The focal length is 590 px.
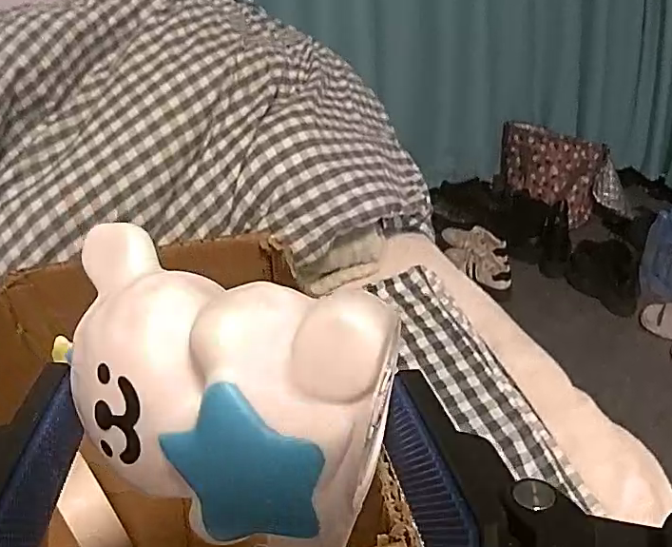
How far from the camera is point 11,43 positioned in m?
0.479

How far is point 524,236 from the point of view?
1725 millimetres

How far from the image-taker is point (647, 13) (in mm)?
1780

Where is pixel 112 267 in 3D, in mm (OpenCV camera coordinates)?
(-42, -1, 105)

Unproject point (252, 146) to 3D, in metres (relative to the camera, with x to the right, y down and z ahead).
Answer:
(-0.080, -0.123, 0.557)

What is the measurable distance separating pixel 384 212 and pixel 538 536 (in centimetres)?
53.2

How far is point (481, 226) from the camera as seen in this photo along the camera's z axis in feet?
5.845

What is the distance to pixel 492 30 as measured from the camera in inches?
65.31

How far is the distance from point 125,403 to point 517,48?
1.900 metres

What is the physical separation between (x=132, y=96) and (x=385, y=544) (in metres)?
0.466

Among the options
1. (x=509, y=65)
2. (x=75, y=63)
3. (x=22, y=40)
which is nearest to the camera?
(x=22, y=40)

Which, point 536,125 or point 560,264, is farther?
point 536,125

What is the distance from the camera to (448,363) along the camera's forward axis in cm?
50.2

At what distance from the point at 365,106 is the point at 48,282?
470 millimetres

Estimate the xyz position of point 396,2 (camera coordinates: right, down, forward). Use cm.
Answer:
(18.7, -73.1, 148.5)

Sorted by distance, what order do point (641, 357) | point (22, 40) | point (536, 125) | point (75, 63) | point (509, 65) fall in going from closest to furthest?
point (22, 40)
point (75, 63)
point (641, 357)
point (509, 65)
point (536, 125)

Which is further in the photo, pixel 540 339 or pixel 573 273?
pixel 573 273

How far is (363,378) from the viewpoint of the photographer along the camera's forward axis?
0.085 metres

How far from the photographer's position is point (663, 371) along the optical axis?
130.0 centimetres

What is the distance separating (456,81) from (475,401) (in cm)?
144.1

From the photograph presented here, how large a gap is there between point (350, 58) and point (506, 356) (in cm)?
119.3

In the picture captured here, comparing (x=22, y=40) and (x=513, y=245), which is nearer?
(x=22, y=40)

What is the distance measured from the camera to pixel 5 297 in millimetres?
389
